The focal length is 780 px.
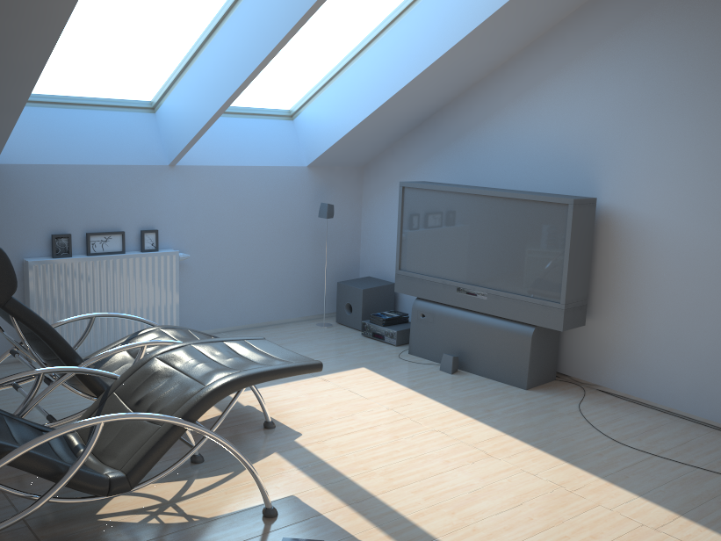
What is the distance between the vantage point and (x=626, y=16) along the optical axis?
17.7 feet

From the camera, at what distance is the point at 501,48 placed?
6038mm

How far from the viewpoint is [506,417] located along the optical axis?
518cm

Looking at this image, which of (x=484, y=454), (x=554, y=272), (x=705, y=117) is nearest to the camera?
(x=484, y=454)

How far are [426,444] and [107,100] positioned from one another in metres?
3.88

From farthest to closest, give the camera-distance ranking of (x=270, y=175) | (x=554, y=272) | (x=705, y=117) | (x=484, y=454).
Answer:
(x=270, y=175), (x=554, y=272), (x=705, y=117), (x=484, y=454)

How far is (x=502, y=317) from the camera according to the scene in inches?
233

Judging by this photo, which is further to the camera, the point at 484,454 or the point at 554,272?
the point at 554,272

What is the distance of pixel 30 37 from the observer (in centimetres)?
439

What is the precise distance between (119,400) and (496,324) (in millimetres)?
3072

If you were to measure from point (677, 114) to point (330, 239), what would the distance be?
3.59 meters

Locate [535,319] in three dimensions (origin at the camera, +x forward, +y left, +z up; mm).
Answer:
(5697, -1288, -359)

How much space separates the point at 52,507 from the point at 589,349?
3.87m

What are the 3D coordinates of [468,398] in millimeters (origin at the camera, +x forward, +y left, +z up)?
(5544, -774, -915)

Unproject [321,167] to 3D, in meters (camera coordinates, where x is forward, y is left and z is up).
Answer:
(7.51, 0.37, 0.99)

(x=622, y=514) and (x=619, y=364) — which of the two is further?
(x=619, y=364)

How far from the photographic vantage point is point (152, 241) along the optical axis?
6522mm

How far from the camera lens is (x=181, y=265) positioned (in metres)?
6.76

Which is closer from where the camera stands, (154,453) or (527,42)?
(154,453)

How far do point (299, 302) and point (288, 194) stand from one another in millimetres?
1061

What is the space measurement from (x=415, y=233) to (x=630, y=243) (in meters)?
1.78

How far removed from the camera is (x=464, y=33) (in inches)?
224

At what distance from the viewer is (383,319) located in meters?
6.94
